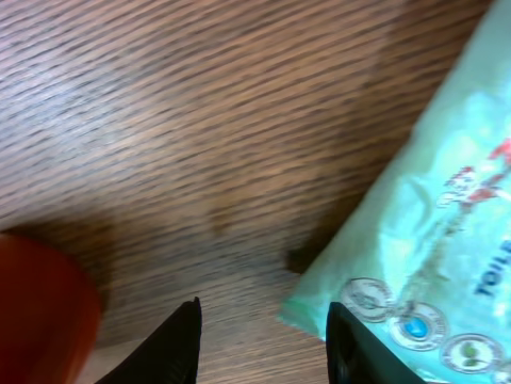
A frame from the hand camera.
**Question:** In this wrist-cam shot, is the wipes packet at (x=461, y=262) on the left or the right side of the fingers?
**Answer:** Going by the photo, right.

